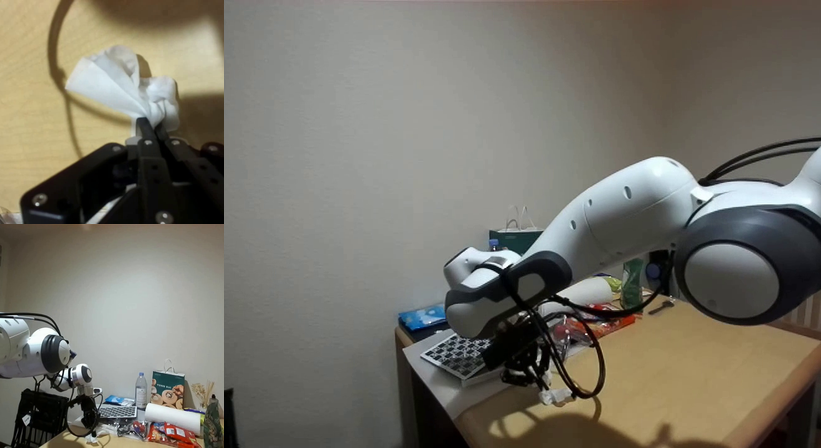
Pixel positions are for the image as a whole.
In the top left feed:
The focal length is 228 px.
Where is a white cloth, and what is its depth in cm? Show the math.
Position in the image: (123, 88)
Edges: (80, 60), (178, 112)
Size in the image = sqrt((178 - 80)^2 + (112 - 60)^2) = 111 px
Actual size: about 8.0 cm
Depth = focal length * actual size / size in the image = 228 * 8.0 / 111 = 16.4 cm
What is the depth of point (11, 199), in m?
0.282
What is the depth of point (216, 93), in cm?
15.1
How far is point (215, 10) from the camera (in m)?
0.141
